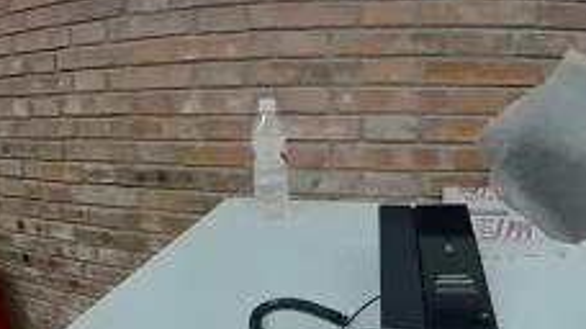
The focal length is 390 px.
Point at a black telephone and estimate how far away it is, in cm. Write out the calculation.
Location: (433, 286)
Edges: (381, 275), (484, 275)
Span in pixels = 484 − 381 = 103 px
True span ≈ 11.6 cm
Distance from the camera = focal length × true span / span in pixels = 390 × 11.6 / 103 = 43.9 cm
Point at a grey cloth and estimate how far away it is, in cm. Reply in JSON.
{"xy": [553, 145], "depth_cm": 18.6}
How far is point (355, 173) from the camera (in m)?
0.823
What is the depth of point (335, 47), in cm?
78.3
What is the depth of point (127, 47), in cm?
83.9
